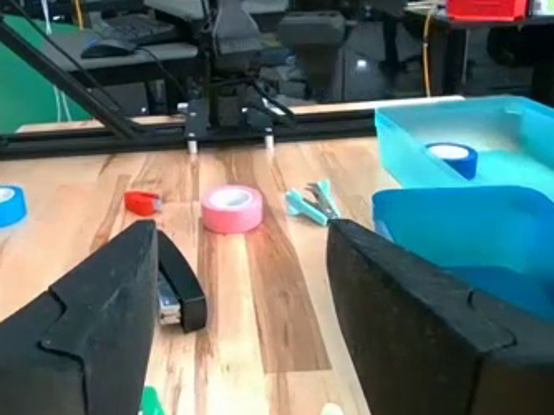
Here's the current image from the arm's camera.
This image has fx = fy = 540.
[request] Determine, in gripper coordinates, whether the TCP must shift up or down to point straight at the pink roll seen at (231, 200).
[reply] Down
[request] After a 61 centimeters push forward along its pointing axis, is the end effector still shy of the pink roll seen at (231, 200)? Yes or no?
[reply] No
